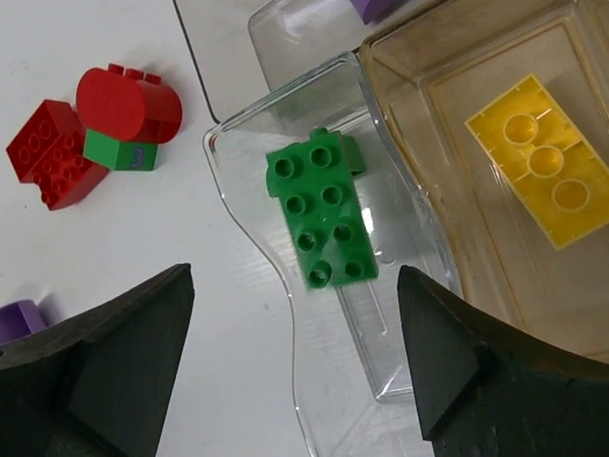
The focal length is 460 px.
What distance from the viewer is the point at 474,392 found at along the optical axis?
0.078 metres

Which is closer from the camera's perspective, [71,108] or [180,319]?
[180,319]

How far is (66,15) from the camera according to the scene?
0.334m

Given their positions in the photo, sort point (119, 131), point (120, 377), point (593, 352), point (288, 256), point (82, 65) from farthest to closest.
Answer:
point (82, 65), point (119, 131), point (288, 256), point (593, 352), point (120, 377)

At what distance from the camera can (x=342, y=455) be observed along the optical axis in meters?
0.198

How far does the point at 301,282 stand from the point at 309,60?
12.3 centimetres

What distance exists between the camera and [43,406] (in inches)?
2.76

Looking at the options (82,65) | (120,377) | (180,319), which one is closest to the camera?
(120,377)

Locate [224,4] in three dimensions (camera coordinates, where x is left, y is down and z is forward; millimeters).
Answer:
(45, -124, 248)

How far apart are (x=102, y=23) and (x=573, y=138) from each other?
1.004 feet

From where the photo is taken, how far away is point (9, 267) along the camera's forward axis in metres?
0.401

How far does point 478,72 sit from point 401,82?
0.038 meters

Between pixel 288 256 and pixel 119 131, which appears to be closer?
pixel 288 256

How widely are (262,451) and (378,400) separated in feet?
0.301

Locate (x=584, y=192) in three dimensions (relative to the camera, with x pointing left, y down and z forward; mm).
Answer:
(-105, -13, 168)

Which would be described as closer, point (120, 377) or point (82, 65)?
point (120, 377)

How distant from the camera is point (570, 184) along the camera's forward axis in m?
0.170

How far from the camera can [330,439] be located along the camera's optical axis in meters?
0.204

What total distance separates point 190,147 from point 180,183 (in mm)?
25

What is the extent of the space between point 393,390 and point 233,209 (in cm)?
12.8

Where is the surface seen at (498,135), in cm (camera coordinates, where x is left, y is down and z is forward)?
(-7.8, -3.7, 18.1)

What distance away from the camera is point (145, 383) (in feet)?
0.362

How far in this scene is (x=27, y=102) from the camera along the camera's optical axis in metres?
0.365
